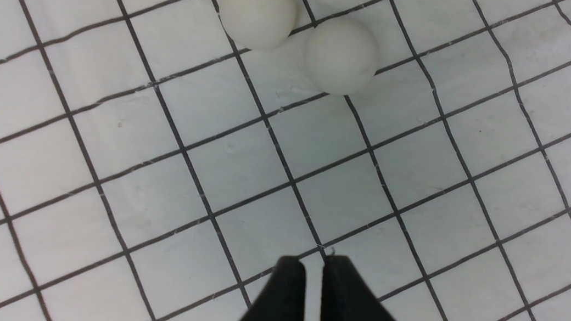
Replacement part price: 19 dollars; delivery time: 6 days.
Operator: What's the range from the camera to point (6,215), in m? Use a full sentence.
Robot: In camera coordinates, point (6,215) has a depth of 0.257 m.
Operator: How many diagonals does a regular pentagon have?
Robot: A regular pentagon has five diagonals.
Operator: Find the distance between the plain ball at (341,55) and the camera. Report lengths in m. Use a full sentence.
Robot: The scene depth at the plain ball at (341,55) is 0.249 m.
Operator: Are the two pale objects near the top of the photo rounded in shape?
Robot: Yes, both of the pale objects appear rounded.
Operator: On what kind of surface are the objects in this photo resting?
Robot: They are resting on a white surface that appears to be a tiled floor.
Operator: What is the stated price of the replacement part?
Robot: 19 dollars
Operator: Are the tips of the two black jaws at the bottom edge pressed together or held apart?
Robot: Held apart
